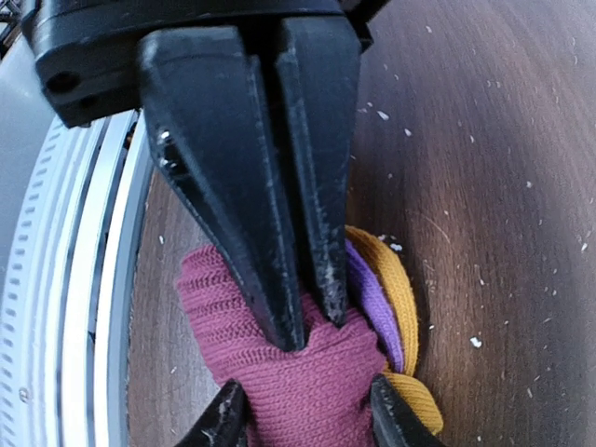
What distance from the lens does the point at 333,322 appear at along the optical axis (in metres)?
0.082

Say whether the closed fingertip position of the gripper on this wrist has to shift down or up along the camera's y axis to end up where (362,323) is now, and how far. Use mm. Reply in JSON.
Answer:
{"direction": "up", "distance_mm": 25}

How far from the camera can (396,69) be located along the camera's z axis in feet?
0.509

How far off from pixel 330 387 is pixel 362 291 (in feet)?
0.104

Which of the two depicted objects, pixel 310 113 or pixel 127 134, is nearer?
pixel 310 113

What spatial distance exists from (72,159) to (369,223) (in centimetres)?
20.8

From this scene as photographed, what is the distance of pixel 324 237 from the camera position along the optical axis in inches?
2.91

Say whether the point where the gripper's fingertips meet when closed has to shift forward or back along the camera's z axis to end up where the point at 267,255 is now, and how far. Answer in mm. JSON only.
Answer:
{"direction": "back", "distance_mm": 23}

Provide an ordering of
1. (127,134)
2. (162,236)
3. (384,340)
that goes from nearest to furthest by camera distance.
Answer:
(384,340) → (162,236) → (127,134)

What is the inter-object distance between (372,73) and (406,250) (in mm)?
98

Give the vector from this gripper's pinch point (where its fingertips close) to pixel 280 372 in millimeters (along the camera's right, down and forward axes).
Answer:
(-7, -16, -16)

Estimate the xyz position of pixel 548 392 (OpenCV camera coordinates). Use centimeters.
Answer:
(9.8, 6.8, 8.7)

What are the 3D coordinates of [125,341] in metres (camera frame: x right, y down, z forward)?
(-0.088, 0.060, 0.134)

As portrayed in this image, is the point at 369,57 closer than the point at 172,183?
No

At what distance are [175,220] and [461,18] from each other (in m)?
0.216

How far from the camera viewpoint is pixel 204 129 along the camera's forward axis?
0.057 metres

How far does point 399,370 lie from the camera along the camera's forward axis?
91 millimetres

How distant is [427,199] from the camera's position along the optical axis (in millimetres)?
127

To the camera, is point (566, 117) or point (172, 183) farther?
point (566, 117)

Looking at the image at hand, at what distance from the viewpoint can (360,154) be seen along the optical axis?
141 mm

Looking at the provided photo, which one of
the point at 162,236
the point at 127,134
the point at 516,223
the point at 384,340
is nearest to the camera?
the point at 384,340

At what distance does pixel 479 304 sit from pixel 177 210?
143mm

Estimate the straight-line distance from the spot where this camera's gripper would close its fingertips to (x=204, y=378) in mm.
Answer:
52

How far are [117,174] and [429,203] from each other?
175 millimetres

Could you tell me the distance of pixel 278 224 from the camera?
68 millimetres

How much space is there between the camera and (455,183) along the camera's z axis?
126 millimetres

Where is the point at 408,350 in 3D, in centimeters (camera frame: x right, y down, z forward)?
(3.5, 4.2, 9.4)
